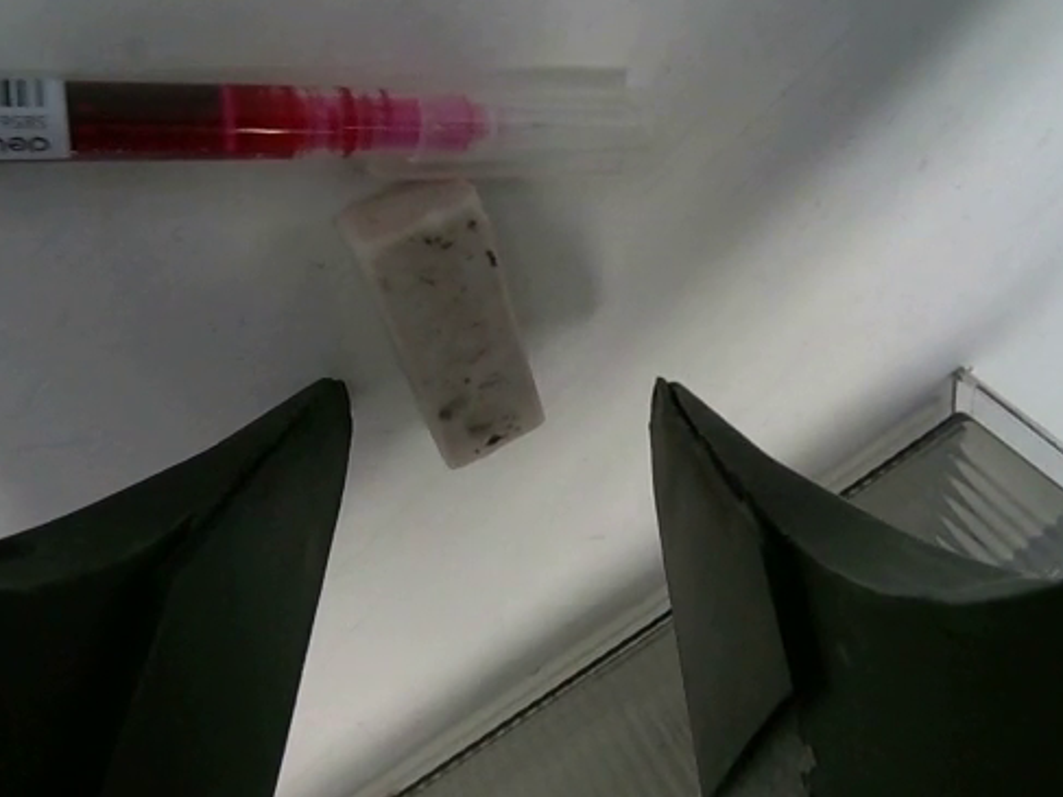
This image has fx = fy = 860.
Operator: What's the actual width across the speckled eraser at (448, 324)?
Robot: 2.1 cm
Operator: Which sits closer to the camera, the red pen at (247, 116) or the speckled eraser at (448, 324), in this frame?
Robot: The red pen
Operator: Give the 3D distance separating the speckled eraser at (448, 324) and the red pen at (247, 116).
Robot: 4.6 cm
